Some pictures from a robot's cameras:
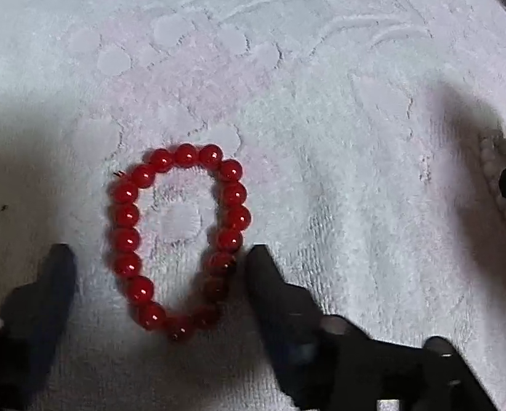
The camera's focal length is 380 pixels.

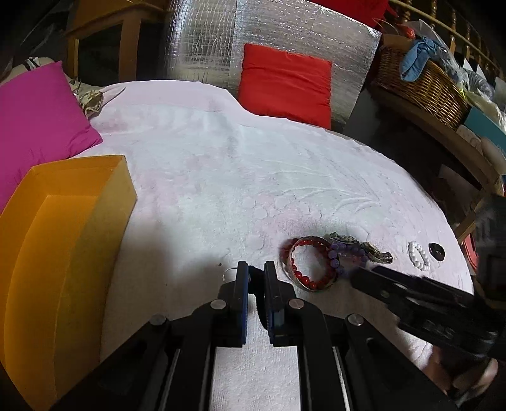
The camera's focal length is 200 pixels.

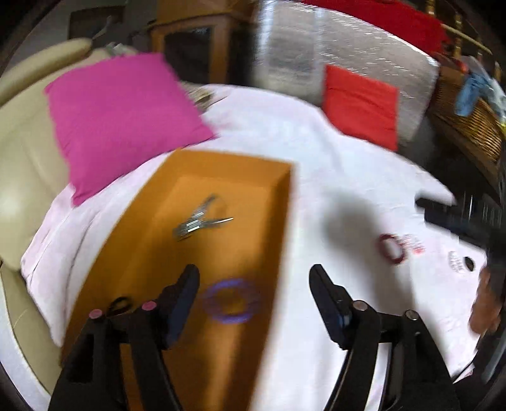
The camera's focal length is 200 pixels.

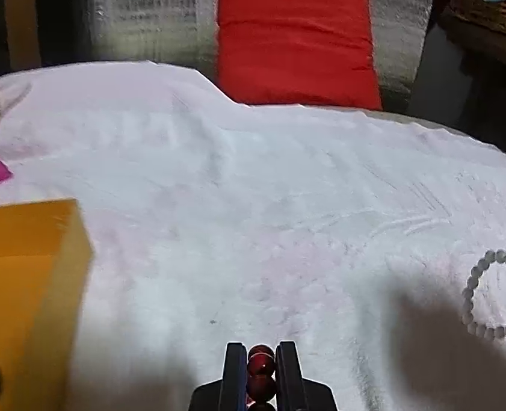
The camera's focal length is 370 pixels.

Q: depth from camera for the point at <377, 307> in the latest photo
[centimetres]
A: 28.8 cm.
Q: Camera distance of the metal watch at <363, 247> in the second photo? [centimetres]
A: 22.2 cm.
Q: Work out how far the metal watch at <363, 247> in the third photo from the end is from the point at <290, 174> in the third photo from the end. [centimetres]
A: 16.4 cm.
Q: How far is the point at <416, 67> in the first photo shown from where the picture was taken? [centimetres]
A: 22.1 cm.
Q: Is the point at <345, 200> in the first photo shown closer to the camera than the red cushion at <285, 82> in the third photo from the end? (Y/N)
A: Y.
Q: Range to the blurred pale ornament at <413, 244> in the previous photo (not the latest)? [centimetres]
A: 26.9 cm.
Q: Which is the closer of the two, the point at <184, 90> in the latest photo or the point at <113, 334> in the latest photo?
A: The point at <113, 334> in the latest photo.
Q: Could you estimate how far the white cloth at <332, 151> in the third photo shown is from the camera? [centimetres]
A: 46.6 cm.
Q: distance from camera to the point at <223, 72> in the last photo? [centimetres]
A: 81.6 cm.
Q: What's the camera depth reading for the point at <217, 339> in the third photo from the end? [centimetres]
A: 6.2 cm.
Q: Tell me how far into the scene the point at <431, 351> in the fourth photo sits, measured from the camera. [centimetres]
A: 25.2 cm.
